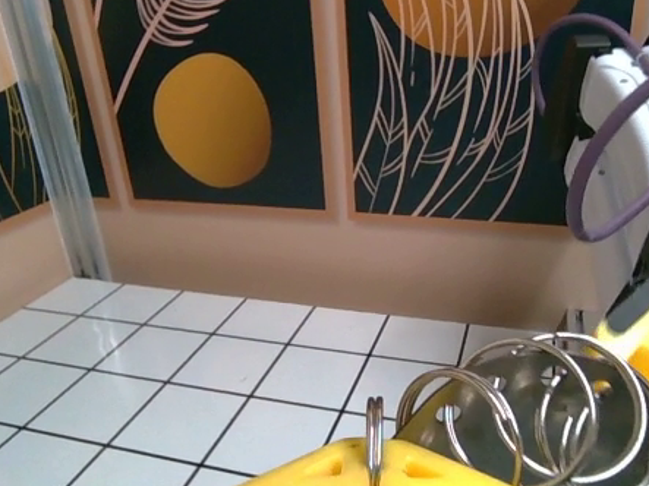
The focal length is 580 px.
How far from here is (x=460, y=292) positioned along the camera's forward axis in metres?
0.755

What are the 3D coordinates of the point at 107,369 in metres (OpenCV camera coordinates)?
(-0.244, 0.144, 0.665)

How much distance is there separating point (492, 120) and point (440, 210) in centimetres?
12.9

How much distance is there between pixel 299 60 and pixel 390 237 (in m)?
0.251

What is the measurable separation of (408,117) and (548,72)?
16.7 centimetres

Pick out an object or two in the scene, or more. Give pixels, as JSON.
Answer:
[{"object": "keyring", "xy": [554, 409]}]

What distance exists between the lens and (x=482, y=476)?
2.98 inches

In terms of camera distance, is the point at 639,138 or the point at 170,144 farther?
the point at 170,144

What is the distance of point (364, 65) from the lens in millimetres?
691

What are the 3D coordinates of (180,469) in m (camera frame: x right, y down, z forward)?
(-0.126, 0.200, 0.512)

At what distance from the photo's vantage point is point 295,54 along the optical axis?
0.718 meters

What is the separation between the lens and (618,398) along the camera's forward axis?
0.404 ft

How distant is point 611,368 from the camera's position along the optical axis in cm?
12.8

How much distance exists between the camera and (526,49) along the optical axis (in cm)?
61.7

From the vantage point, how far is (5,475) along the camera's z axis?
20.60 inches

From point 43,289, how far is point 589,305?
76.5cm

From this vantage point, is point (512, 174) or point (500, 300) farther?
point (500, 300)

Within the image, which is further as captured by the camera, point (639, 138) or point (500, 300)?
point (500, 300)
